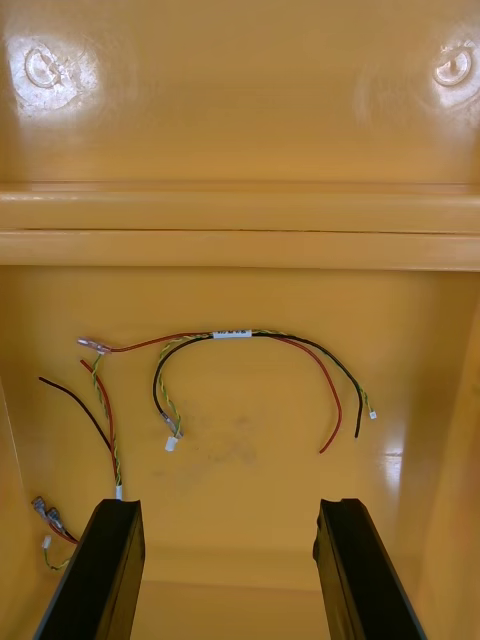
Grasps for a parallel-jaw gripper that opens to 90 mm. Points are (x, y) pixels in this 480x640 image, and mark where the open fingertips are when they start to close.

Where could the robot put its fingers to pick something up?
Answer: [[150, 388], [190, 459]]

